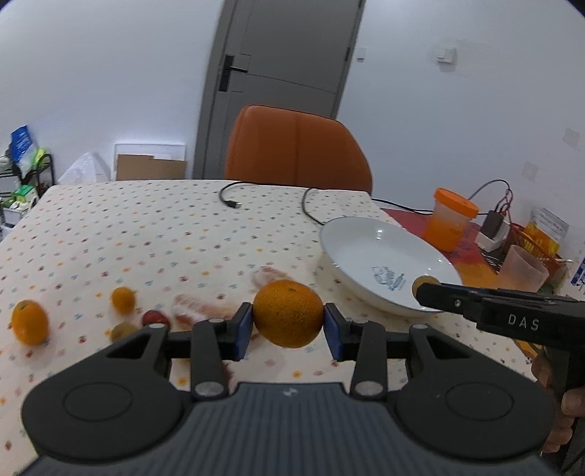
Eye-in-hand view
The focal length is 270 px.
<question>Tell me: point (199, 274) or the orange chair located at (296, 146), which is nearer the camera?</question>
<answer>point (199, 274)</answer>
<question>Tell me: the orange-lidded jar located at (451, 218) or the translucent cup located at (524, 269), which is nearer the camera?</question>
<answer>translucent cup</answer>
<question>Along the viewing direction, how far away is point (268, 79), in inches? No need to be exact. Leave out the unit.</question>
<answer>57</answer>
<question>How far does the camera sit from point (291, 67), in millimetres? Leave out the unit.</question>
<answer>1433</answer>
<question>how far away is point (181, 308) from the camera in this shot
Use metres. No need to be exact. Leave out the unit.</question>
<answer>0.21</answer>
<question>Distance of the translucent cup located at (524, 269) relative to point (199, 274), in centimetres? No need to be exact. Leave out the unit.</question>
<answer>44</answer>
